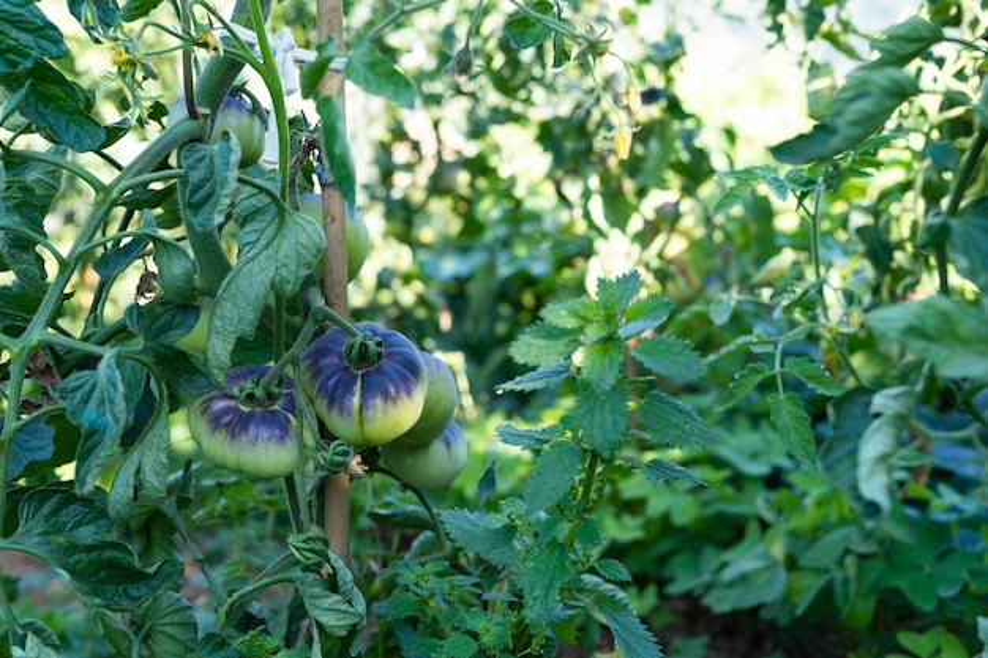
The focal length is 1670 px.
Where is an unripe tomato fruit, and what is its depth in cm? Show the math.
Location: (365, 385)
Opposite edges: (305, 352), (420, 414)
Span in the image = sqrt((420 - 305)^2 + (414 - 352)^2) = 131 px
Real span ≈ 8.0 cm
Depth = focal length * real span / span in the image = 1670 * 8.0 / 131 = 102.0 cm
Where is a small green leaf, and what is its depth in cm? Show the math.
Location: (851, 115)
Opposite edges: (786, 163), (906, 73)
Span in the image = sqrt((906 - 786)^2 + (163 - 73)^2) = 150 px
Real span ≈ 8.2 cm
Depth = focal length * real span / span in the image = 1670 * 8.2 / 150 = 91.3 cm
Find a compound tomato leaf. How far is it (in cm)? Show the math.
Location: (95, 417)
Opposite edges: (90, 493), (108, 352)
Span in the image = sqrt((108 - 90)^2 + (493 - 352)^2) = 142 px
Real span ≈ 7.7 cm
Depth = focal length * real span / span in the image = 1670 * 7.7 / 142 = 90.6 cm
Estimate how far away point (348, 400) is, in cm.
101.3
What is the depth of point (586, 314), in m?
0.95
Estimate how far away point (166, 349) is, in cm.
101.4
